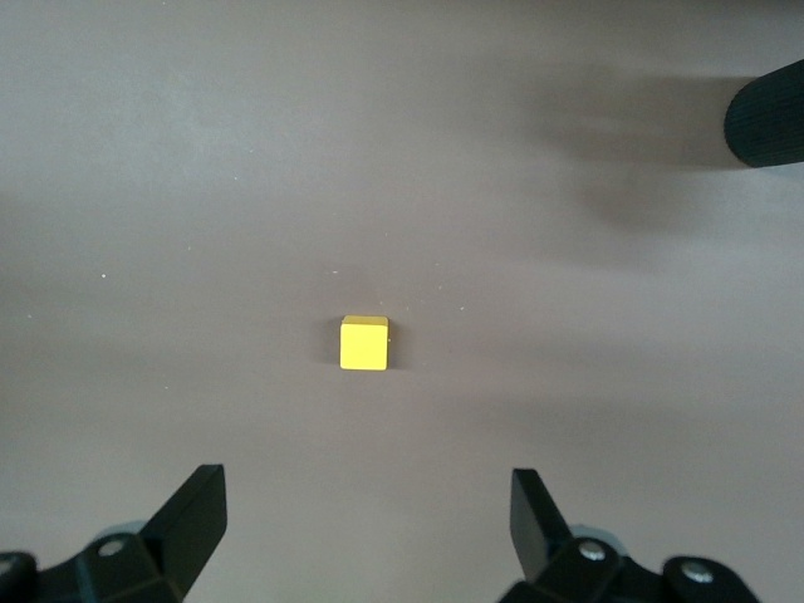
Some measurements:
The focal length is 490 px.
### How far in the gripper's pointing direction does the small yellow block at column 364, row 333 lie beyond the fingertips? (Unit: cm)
Still 35.5 centimeters.

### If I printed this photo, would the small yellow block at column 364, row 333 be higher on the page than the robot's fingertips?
Yes.

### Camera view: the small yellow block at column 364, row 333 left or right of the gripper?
Easy: left.

